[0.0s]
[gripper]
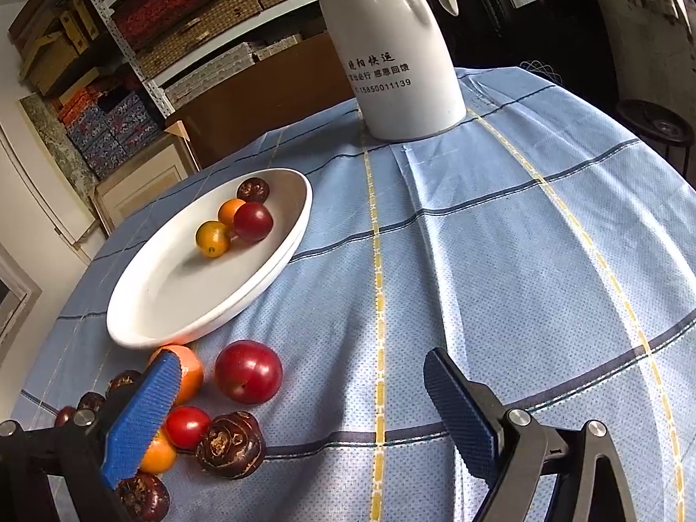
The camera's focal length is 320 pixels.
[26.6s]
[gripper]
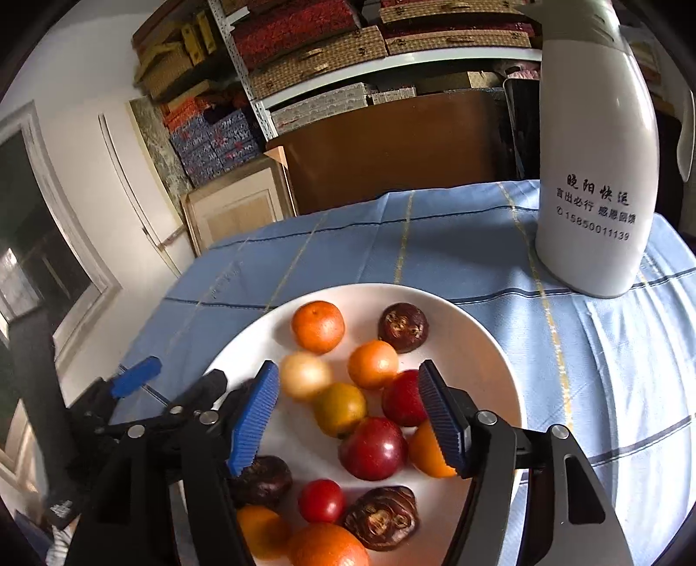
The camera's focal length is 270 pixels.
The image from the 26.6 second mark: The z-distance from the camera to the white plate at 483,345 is 165 millimeters.
